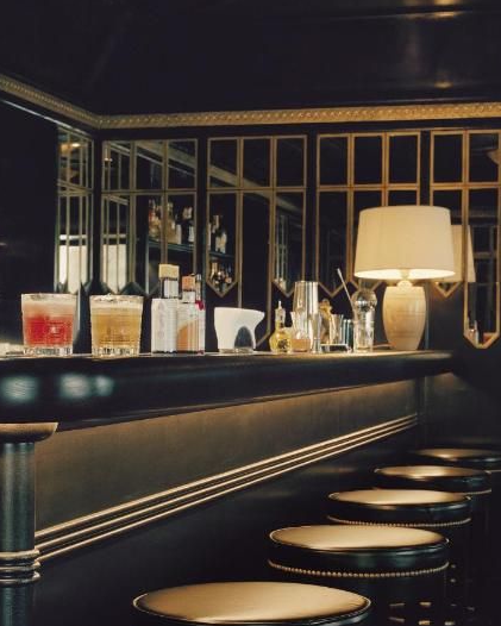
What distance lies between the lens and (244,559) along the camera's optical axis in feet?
10.7

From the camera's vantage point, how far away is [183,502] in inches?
108

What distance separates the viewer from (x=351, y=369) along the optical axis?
3.61 m

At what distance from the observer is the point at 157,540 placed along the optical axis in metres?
2.64

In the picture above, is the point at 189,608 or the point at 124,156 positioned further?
the point at 124,156

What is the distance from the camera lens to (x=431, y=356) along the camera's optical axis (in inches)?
208

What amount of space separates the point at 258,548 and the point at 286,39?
148 inches

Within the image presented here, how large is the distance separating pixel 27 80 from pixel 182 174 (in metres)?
1.25

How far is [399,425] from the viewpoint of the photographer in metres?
5.76

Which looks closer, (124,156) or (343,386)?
(343,386)

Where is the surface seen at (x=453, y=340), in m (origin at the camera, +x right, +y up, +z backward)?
(1.02, -0.14, -6.43)

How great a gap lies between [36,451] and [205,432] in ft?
3.03

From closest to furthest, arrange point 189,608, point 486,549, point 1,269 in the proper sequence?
1. point 189,608
2. point 486,549
3. point 1,269

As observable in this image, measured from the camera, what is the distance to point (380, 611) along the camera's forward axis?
2.85m

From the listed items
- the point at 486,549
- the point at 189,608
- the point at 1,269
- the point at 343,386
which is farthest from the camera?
the point at 1,269

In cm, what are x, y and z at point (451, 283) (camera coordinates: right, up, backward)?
(101, 15, -642)

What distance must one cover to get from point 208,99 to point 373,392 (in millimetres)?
2235

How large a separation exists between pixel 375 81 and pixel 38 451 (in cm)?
475

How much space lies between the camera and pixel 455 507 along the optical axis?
3.55m

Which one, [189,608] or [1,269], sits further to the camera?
[1,269]

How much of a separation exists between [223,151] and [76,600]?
4788mm

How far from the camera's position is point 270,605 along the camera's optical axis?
2150mm

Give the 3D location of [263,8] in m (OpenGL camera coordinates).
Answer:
(0.06, 1.51, -6.39)
